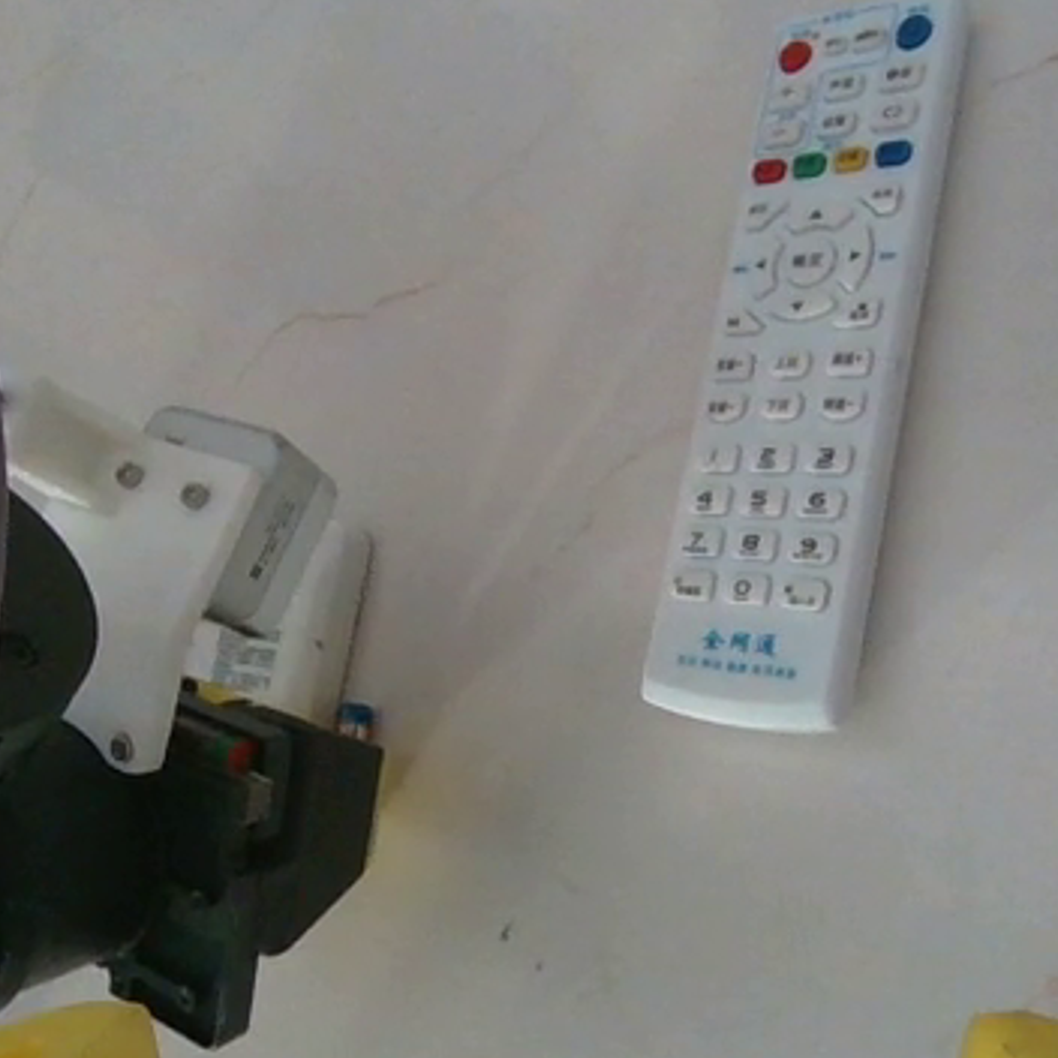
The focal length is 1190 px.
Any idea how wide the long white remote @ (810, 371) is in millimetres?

48

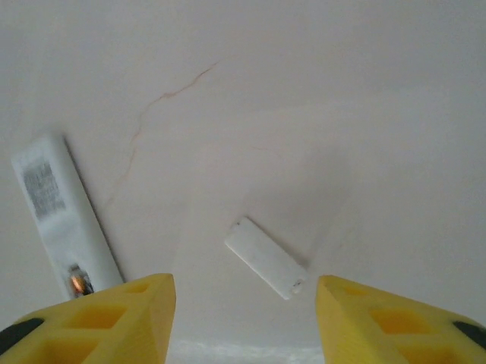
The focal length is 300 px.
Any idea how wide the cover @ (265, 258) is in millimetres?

26

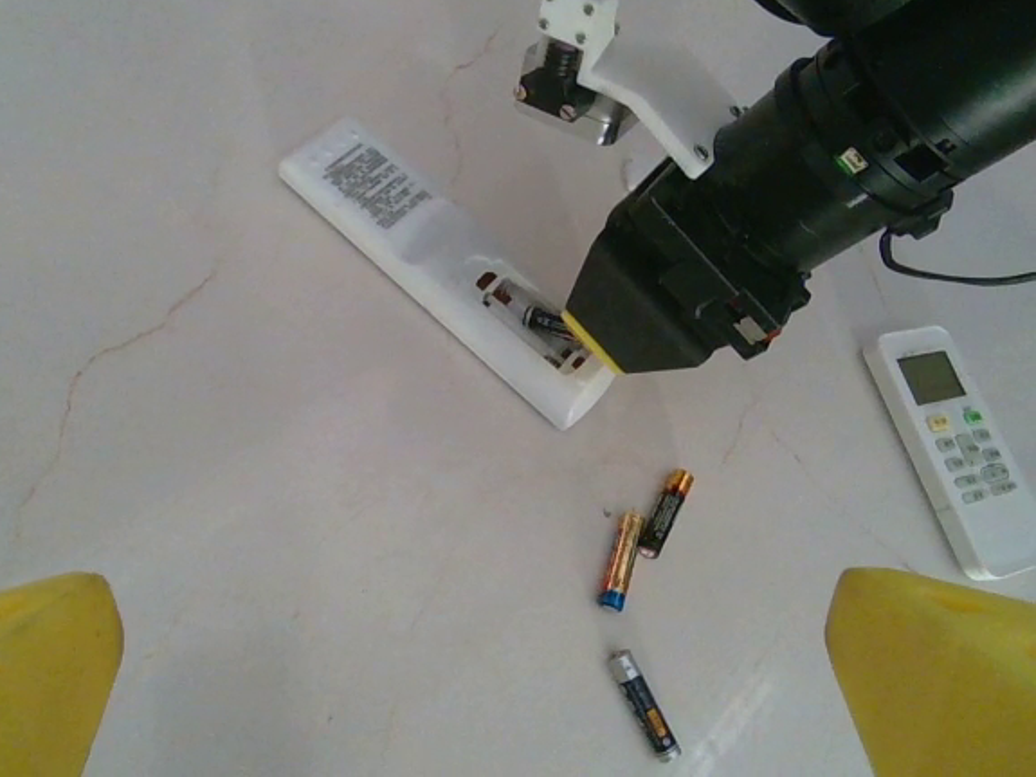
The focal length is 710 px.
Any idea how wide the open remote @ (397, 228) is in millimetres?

47

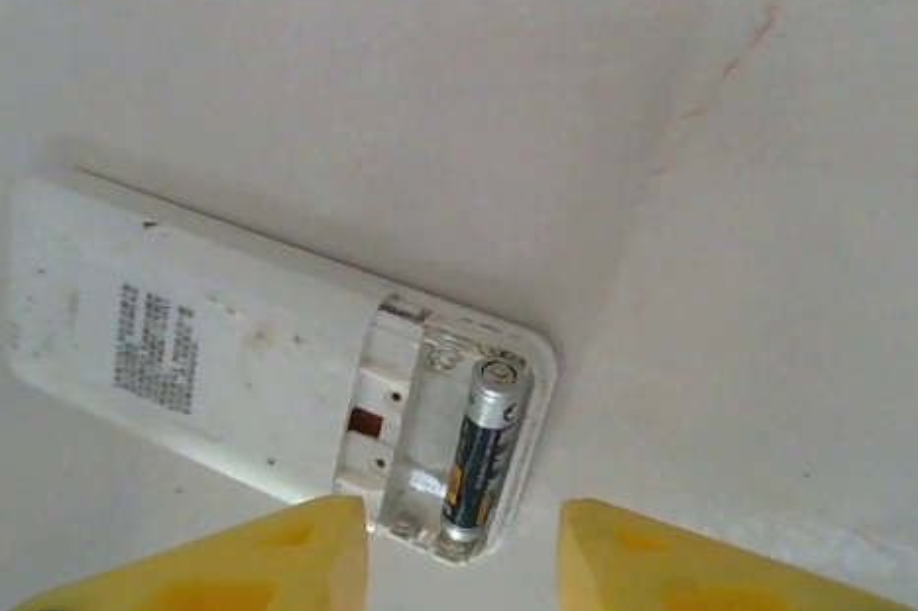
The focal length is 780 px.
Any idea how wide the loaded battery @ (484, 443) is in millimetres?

11

